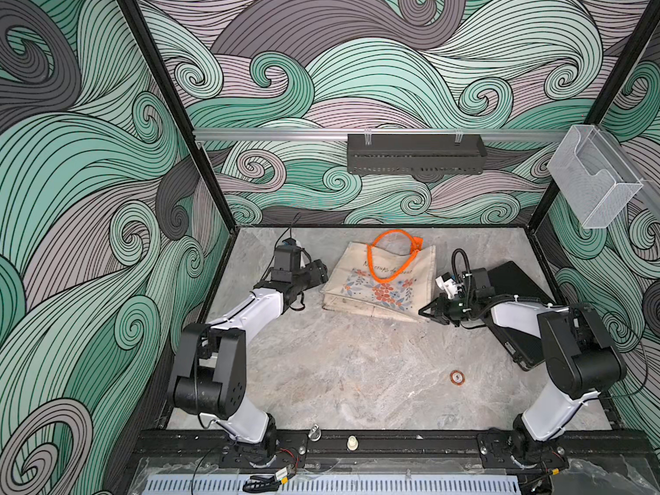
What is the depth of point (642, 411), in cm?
78.6
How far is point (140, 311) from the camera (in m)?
0.792
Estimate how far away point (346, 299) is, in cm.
97.0
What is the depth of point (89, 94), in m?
0.641
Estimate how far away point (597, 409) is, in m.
0.815
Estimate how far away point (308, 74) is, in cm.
85.9
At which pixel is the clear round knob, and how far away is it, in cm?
(315, 434), 75.2 cm
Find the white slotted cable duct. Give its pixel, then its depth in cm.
(280, 485), 70.8 cm
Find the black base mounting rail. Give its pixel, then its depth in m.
(302, 445), 0.755 m
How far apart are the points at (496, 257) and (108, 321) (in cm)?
113.2
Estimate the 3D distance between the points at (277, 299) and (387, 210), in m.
0.695
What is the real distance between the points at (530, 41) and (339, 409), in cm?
105.9
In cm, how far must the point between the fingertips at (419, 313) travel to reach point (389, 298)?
10.4
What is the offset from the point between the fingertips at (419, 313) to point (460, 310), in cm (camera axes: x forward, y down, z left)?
-10.7, -2.9, -9.1
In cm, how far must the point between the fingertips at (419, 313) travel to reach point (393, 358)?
15.0
